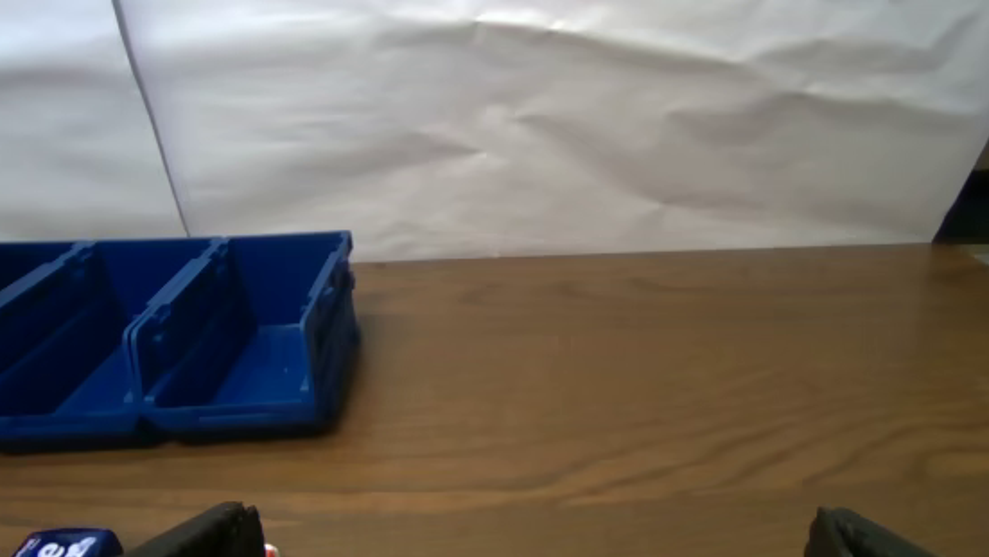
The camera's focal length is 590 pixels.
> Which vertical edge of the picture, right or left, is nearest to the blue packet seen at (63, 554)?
left
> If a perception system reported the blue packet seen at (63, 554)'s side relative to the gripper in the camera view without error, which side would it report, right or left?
left
